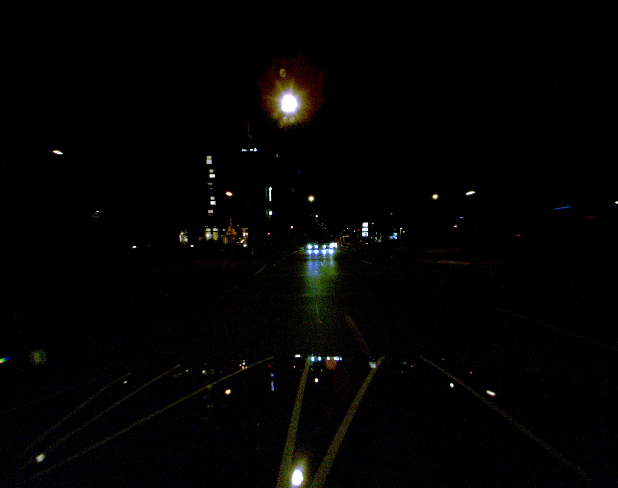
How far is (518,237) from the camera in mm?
37737

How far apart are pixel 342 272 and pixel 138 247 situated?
38.0 meters

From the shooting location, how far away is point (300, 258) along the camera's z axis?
72.2 ft

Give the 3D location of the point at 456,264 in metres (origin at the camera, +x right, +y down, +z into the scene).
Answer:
(8.68, 1.07, 12.87)

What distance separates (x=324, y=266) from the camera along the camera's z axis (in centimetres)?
1474

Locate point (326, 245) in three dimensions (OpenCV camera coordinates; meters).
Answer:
(3.64, -0.13, 47.84)

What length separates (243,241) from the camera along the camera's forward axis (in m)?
42.2

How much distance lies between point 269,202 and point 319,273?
38.2 m

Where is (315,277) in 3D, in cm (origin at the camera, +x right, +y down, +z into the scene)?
(25, 150, 1068)

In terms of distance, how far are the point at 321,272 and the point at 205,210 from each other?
137ft

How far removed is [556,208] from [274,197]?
49470 mm

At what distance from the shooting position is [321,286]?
26.9 ft

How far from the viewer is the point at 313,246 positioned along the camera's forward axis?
50.0 meters

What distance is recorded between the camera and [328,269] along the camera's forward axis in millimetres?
12963

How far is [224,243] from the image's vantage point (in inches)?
1645

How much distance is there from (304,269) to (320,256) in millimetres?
10090

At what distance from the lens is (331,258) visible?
20.4m
